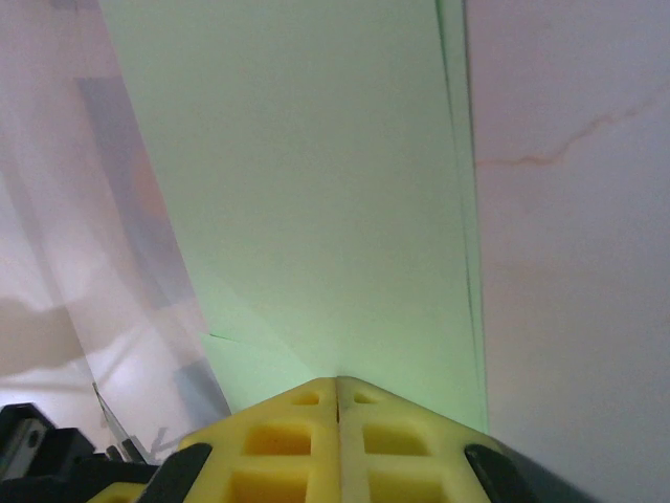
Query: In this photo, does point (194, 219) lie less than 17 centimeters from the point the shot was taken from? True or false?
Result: true
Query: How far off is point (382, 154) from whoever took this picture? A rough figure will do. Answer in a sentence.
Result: The distance from the camera to point (382, 154) is 6 centimeters.
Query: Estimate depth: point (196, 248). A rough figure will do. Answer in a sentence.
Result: Relative to the camera, point (196, 248) sits at a depth of 12 centimeters.
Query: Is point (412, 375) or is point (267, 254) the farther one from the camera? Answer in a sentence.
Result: Of the two, point (412, 375) and point (267, 254), the farther is point (267, 254).
